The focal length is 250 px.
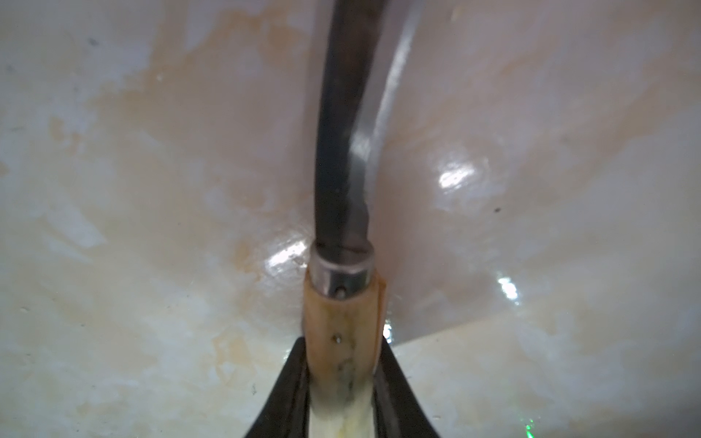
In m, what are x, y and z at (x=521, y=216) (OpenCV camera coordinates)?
(0.049, 0.001, 0.066)

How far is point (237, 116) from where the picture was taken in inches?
2.44

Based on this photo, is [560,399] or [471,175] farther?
[560,399]

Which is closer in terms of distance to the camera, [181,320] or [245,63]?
[245,63]

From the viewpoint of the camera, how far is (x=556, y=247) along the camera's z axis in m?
0.070

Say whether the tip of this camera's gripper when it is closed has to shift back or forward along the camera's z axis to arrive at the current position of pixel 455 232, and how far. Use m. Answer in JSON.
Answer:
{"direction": "back", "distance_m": 0.025}

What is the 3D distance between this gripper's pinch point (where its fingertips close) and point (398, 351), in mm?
22

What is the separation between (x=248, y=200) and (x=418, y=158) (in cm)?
4.9

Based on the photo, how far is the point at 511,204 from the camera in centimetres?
6.5

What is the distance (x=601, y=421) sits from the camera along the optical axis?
0.346ft

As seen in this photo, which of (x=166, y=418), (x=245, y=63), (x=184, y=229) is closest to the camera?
(x=245, y=63)

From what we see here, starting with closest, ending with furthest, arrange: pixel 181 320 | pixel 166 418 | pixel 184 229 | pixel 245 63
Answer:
pixel 245 63, pixel 184 229, pixel 181 320, pixel 166 418

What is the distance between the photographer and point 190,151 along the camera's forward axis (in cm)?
6.7

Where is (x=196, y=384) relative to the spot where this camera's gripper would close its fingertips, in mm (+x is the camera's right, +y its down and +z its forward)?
(-71, 28, 24)

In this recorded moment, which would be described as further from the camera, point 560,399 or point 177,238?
point 560,399

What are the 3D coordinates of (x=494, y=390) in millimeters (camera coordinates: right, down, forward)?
(64, 70, 103)

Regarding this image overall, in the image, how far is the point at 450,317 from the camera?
0.086 meters

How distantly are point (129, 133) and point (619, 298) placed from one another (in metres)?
0.150

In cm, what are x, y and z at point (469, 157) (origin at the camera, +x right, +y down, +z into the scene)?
(3.2, -1.2, 6.1)

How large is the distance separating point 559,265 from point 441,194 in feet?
0.139

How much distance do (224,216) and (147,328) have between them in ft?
0.228

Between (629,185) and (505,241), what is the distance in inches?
1.20

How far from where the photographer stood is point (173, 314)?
0.321 ft

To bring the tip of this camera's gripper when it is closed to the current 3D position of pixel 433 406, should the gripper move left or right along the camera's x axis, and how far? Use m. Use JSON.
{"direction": "right", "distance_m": 0.041}

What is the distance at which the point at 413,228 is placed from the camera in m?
0.071

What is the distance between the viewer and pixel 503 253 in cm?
7.2

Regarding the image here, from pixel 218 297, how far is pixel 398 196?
0.243 feet
